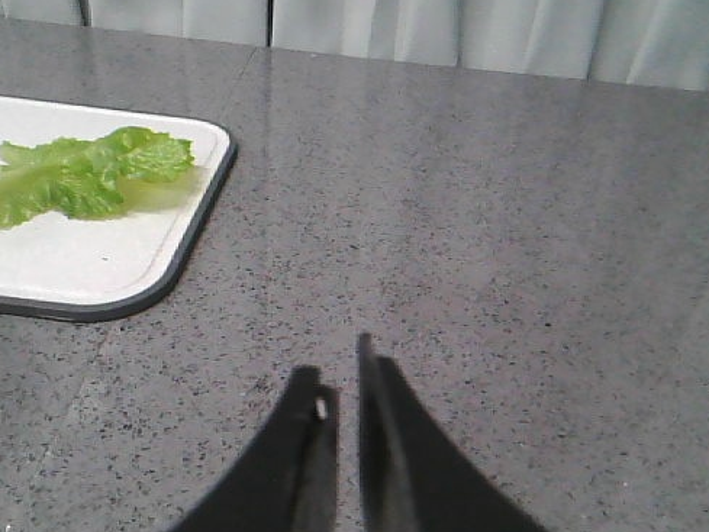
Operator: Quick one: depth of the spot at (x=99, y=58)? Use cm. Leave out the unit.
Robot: 67.1
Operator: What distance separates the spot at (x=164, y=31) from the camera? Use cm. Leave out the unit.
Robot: 75.3
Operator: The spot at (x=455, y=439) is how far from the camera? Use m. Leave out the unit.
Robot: 0.340
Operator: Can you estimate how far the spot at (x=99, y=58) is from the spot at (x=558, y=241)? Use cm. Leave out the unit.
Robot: 46.2
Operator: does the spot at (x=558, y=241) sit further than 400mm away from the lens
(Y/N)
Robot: Y
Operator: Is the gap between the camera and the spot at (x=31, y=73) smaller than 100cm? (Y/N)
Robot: Y
